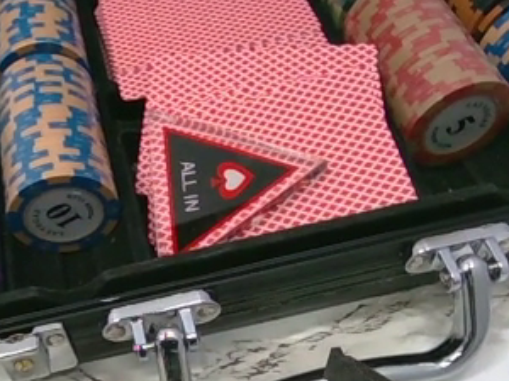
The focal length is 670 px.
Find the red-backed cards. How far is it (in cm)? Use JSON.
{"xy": [206, 14], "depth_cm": 29.4}
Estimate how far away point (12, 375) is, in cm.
20.8
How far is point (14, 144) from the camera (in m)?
0.234
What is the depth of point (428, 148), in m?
0.245
